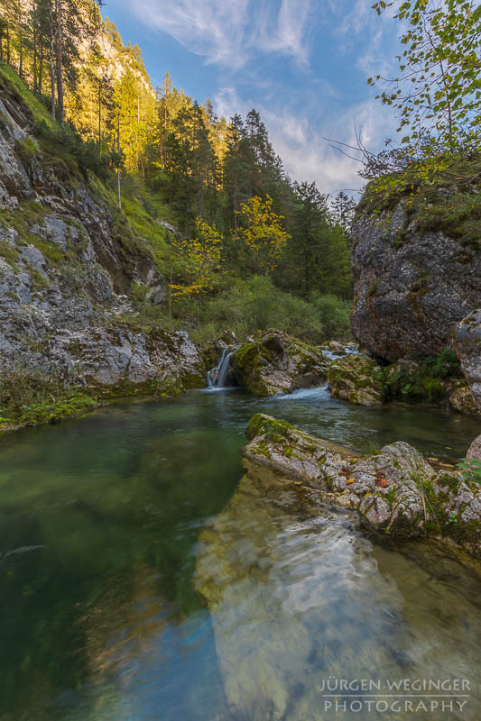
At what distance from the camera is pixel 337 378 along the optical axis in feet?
33.1

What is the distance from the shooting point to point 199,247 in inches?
782

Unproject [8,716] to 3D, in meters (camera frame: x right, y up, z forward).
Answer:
(-1.34, -2.07, 1.69)

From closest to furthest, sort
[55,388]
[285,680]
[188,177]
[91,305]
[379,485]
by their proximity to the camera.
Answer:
[285,680] → [379,485] → [55,388] → [91,305] → [188,177]

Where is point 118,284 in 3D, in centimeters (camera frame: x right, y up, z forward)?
(-664, 416, 1592)

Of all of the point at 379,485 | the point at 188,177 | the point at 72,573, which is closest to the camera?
the point at 72,573

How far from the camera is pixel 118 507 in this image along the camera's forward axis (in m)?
3.89

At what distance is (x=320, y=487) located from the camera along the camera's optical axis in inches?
159

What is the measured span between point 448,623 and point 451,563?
2.32ft

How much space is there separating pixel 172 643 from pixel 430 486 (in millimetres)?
2957

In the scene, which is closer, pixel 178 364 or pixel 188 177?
pixel 178 364

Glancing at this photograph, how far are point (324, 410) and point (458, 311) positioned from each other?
450 centimetres

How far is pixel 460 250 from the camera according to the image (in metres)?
7.99

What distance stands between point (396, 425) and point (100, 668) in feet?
22.5

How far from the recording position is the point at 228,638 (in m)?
2.15

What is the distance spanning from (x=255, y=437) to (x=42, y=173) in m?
15.1

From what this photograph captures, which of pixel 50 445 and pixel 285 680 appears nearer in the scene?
pixel 285 680

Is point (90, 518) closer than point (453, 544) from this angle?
No

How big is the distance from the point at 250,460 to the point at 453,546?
3.01m

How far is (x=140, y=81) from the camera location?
66250 mm

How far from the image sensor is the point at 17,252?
10.0 m

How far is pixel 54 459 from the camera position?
5461mm

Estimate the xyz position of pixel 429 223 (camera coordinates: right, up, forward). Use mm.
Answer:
(5466, 3989, 8461)
